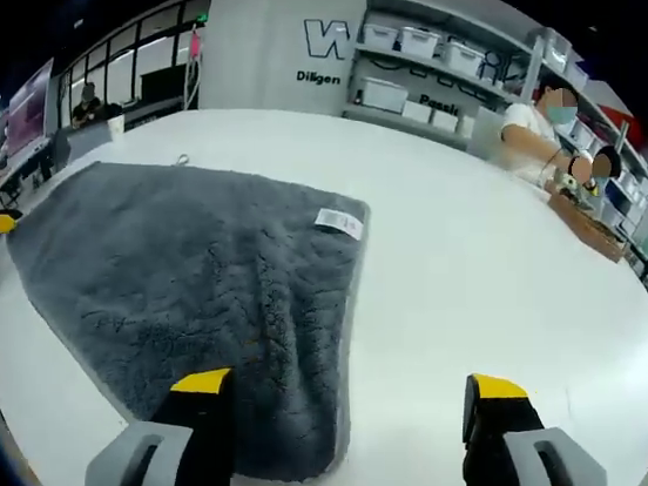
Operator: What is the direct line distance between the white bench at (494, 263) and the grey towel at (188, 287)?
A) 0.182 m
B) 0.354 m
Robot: B)
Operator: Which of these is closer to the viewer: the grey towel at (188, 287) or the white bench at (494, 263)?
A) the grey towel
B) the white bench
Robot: A)
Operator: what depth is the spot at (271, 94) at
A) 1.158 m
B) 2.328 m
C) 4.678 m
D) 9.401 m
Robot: B)
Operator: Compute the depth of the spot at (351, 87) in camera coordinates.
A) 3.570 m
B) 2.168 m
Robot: B)
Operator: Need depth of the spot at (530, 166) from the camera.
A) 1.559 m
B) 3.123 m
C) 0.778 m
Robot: C)
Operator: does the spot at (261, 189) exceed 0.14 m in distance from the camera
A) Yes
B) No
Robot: A)
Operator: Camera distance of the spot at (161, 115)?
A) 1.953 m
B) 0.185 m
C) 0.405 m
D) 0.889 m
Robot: A)
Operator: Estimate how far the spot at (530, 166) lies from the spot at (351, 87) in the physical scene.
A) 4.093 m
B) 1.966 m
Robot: B)
